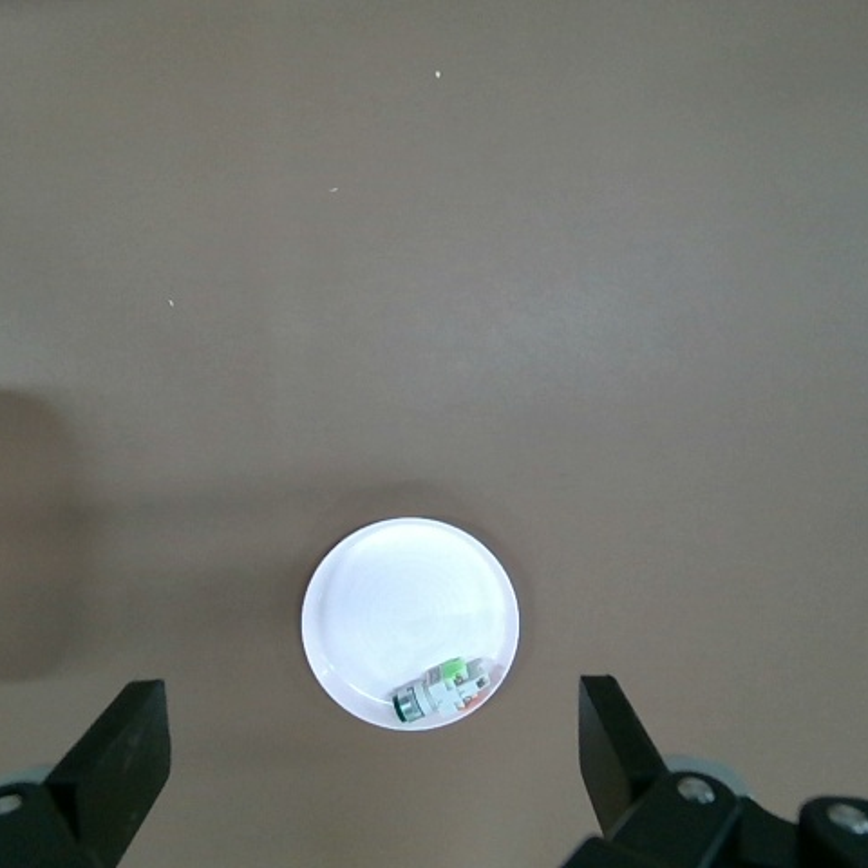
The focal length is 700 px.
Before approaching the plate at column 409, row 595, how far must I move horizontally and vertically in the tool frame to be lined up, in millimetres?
6 millimetres right, 128 millimetres down

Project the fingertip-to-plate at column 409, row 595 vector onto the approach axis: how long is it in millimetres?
approximately 429 millimetres

